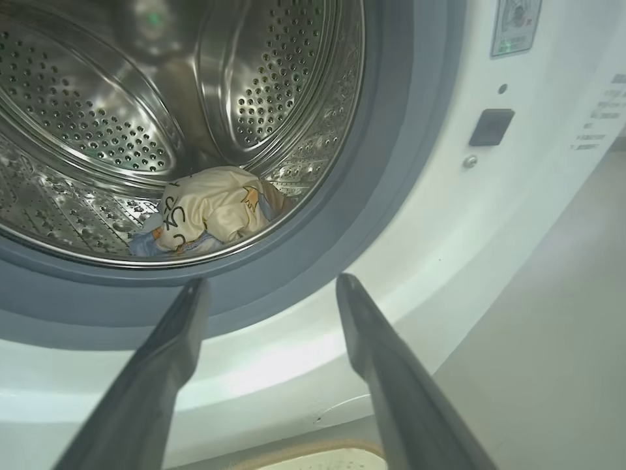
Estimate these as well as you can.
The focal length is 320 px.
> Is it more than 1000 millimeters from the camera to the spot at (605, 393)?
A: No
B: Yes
A
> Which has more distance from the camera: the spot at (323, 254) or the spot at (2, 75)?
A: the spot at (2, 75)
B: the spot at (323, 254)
A
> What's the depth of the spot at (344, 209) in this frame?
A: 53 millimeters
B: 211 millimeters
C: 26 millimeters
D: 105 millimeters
B
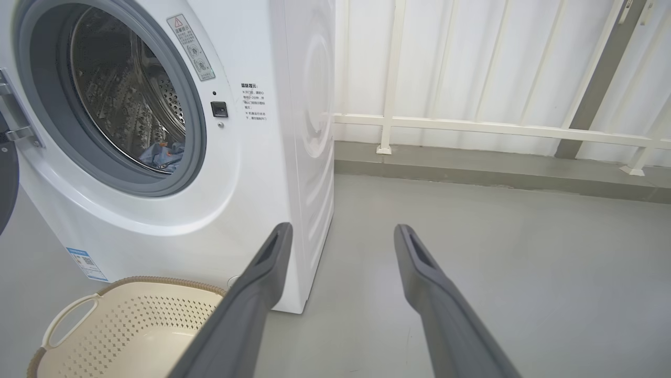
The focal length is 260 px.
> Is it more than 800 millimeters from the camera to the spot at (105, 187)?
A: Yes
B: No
B
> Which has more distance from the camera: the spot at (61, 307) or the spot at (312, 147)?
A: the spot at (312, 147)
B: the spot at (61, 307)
B
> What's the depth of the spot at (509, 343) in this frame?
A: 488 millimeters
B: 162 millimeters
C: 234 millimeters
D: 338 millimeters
A
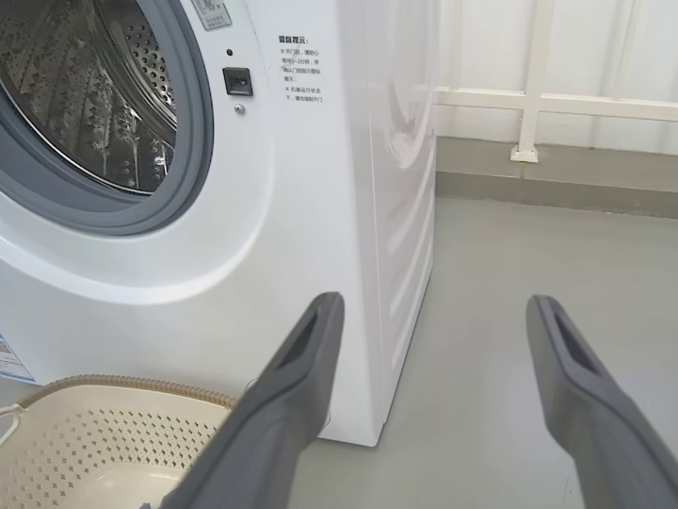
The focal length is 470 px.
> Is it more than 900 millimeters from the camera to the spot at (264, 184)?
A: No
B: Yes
A
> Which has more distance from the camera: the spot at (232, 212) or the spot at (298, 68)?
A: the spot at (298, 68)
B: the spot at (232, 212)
B
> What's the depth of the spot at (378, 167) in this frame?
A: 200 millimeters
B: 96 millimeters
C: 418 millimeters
C
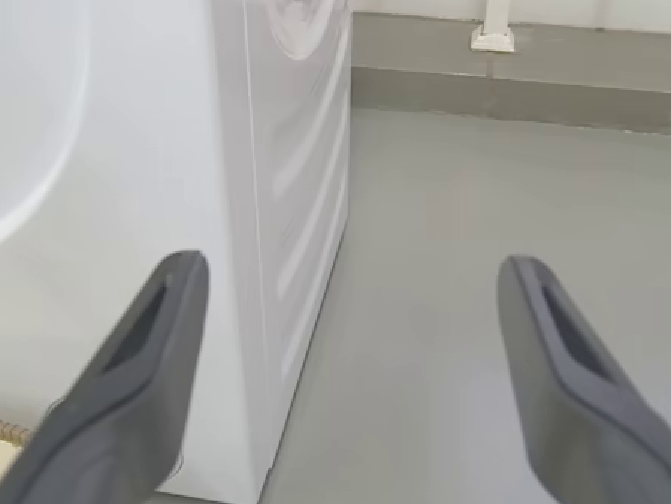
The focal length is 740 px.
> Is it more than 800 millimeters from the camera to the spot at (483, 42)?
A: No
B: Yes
B
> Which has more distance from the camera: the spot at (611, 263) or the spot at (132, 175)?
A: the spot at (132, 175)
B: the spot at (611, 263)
B
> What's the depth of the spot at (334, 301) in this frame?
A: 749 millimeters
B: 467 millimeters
A
